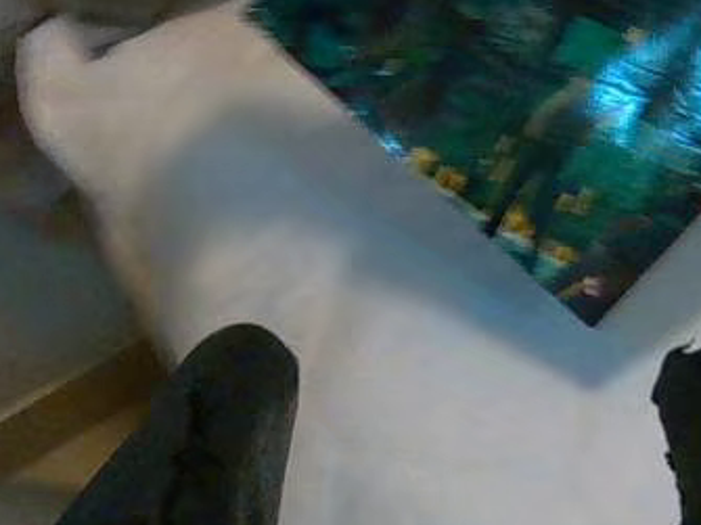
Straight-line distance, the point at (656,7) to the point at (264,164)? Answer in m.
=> 0.196m.
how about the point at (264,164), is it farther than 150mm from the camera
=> Yes.
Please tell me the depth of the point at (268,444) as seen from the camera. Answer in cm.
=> 8.8cm.
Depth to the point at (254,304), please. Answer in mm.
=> 340mm.
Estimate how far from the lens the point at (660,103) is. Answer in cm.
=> 22.2cm.
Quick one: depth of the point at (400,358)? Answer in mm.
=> 282mm.
